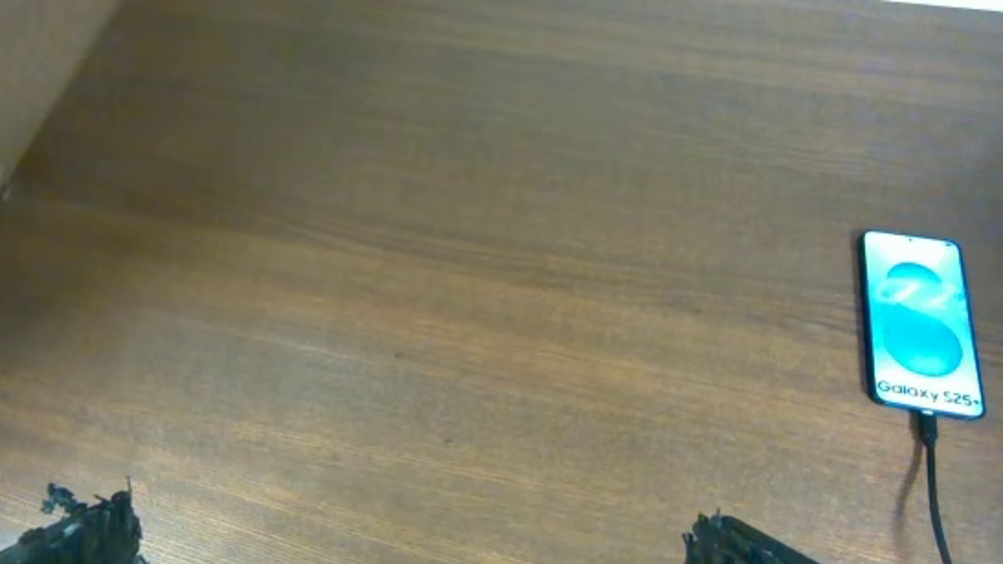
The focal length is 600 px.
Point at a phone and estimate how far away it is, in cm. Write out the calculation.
Location: (915, 302)
Endpoints: (866, 330), (970, 319)
Apparent size = √((970 − 866)² + (330 − 319)²) = 105 px
True size ≈ 8.2 cm
Distance = focal length × true size / apparent size = 600 × 8.2 / 105 = 46.9 cm
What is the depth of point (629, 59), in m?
0.616
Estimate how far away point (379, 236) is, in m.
0.540
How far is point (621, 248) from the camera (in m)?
0.523
